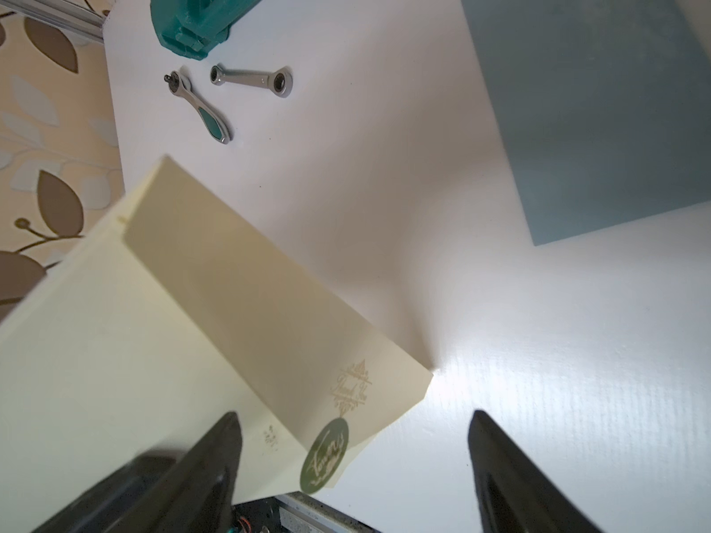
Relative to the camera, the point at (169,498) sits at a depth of 0.06 meters.
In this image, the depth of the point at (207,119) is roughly 0.36 meters.
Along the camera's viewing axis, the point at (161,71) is 0.44 meters out.
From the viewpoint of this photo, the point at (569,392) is 0.19 meters away.
